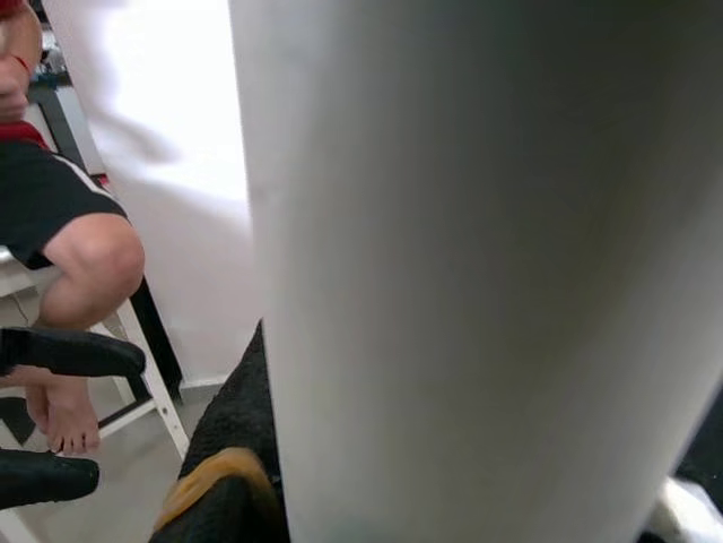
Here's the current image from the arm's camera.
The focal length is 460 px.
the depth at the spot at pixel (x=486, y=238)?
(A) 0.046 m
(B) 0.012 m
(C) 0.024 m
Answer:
A
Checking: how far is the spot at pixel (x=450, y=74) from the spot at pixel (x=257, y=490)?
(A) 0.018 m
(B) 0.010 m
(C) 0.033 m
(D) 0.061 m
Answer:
D
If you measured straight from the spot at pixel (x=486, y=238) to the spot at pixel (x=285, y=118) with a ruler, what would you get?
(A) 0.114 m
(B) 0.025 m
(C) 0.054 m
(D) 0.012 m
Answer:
B
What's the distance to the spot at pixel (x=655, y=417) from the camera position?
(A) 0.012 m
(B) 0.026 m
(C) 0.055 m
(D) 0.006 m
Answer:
C
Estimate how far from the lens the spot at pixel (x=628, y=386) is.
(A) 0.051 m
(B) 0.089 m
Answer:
A
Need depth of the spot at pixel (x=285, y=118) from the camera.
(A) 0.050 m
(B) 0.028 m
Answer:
A
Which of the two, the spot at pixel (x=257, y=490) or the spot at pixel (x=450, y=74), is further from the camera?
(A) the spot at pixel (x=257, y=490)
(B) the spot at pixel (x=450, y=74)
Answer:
A
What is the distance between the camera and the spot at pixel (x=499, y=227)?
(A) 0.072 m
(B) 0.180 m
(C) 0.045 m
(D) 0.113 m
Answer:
C
